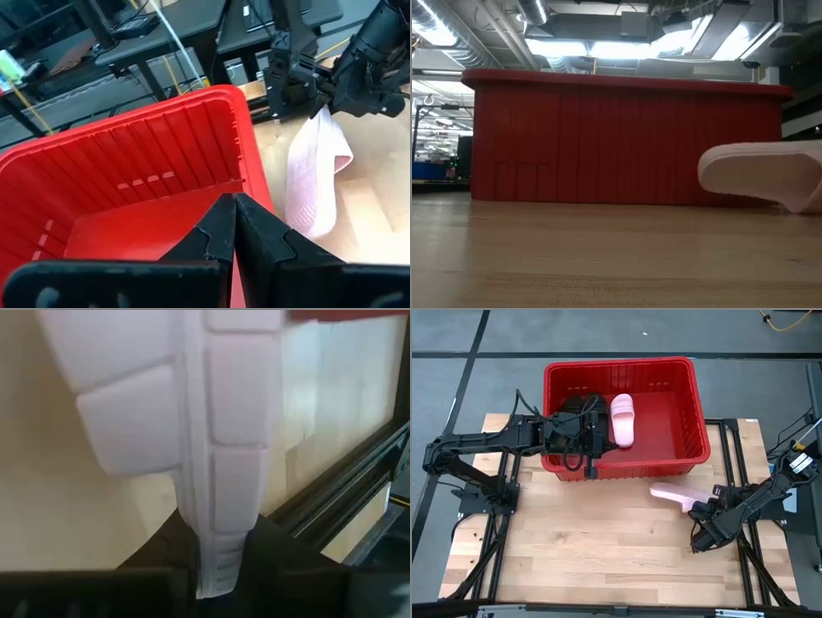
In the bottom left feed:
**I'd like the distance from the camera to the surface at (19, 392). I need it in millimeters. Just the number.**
113

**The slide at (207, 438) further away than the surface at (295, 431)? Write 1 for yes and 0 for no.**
0

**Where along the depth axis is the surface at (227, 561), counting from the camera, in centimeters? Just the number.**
8.3

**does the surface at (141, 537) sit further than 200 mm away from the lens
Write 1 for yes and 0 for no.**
0

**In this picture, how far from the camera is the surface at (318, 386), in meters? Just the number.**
0.254

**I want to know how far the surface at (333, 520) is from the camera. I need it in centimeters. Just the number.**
31.4

